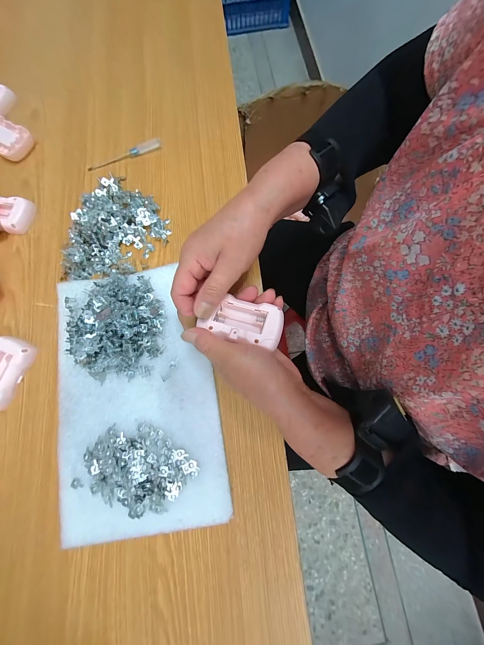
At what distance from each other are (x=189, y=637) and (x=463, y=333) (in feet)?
1.300

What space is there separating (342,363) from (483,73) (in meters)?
0.291

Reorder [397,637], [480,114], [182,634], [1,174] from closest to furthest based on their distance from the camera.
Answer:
1. [480,114]
2. [182,634]
3. [1,174]
4. [397,637]

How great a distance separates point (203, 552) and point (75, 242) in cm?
41.6

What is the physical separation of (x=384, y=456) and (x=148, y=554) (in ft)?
0.889

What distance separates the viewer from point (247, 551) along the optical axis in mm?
254

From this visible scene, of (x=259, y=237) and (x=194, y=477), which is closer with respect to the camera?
(x=259, y=237)

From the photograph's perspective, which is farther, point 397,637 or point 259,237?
point 397,637

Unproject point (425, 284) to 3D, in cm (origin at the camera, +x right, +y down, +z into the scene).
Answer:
(16.2, -3.3, 20.5)

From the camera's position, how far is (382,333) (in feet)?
0.835

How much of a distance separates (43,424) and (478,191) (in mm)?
469

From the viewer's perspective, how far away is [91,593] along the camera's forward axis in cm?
25.2

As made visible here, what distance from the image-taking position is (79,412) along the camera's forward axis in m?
0.278

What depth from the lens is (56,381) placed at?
289mm

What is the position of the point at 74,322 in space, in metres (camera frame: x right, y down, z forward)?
(-0.210, 0.000, 0.291)

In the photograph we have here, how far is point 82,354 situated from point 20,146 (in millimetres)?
365

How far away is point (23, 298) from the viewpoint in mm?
322

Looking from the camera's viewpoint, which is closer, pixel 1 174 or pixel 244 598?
pixel 244 598

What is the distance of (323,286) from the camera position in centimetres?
37.7

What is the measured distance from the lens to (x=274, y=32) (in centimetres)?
147.4

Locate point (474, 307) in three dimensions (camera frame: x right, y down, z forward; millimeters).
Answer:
(165, -11, 165)

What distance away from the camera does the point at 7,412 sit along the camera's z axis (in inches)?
11.39

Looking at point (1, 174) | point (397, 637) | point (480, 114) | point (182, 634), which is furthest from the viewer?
point (397, 637)
